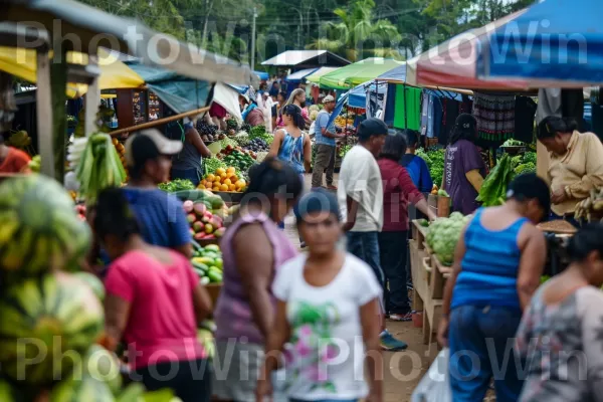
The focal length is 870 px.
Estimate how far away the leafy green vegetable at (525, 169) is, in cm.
1088.3
